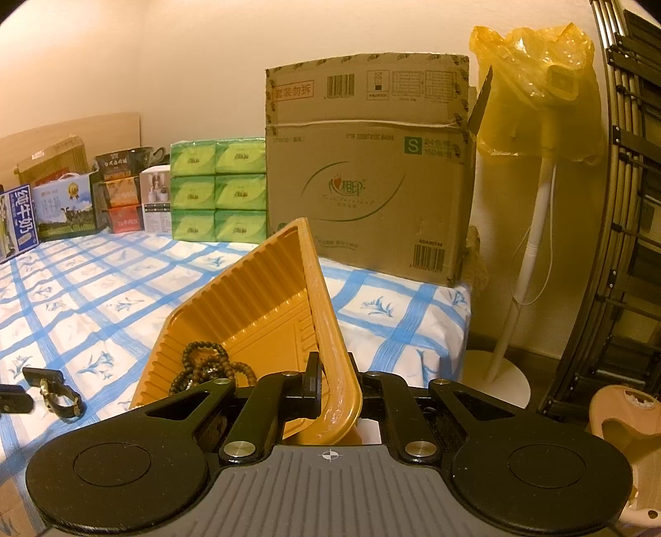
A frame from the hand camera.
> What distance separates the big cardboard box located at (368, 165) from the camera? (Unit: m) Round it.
Estimated at 0.49 metres.
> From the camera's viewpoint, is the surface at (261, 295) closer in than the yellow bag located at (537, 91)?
Yep.
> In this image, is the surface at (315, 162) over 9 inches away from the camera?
Yep.
